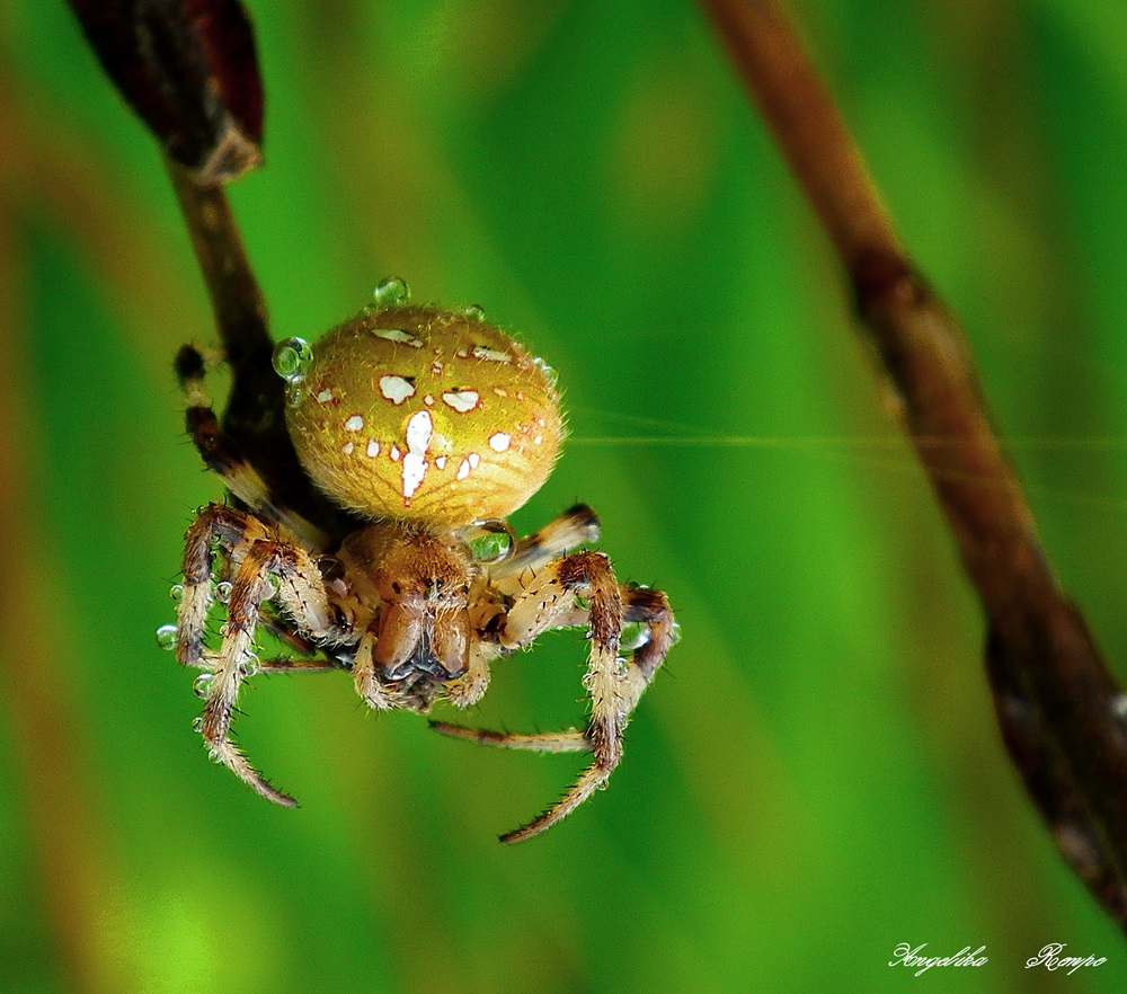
> For a two-finger grasp, how wide is the spider? (Unit: cm) Return JSON.
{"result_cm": 2.0}
